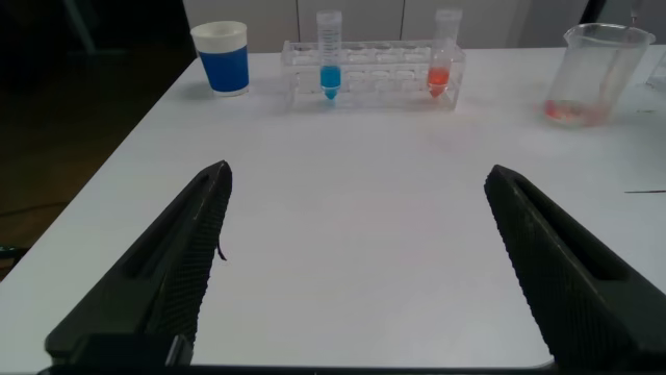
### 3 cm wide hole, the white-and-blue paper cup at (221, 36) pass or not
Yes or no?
No

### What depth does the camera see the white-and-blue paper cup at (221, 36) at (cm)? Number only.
45.0

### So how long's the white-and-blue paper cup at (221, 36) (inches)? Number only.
4.2

